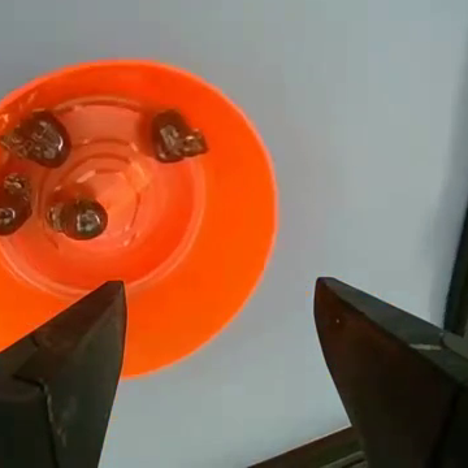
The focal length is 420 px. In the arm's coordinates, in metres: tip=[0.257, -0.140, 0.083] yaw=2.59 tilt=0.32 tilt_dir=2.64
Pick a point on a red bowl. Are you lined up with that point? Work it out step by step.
Red bowl: pixel (194, 260)
Going straight down, the gripper lands at: (141, 211)
Offset right in the image ~ 0.023 m
Offset up in the image ~ -0.024 m
Image right, in the arm's axes = (cos(yaw), sin(yaw)) = (cos(2.59), sin(2.59)) = (-0.852, 0.524)
Image up, in the arm's axes = (-sin(yaw), cos(yaw)) = (-0.524, -0.852)
Move = offset right * image right + offset up * image up = 0.023 * (-0.852, 0.524) + (-0.024) * (-0.524, -0.852) = (-0.007, 0.033) m
Goal = tip + move = (0.257, -0.140) + (-0.007, 0.033) = (0.250, -0.107) m
Distance to move = sqrt((-0.007)**2 + 0.033**2) = 0.034 m
Lined up (within 0.02 m)? 0.034 >= 0.02, so no
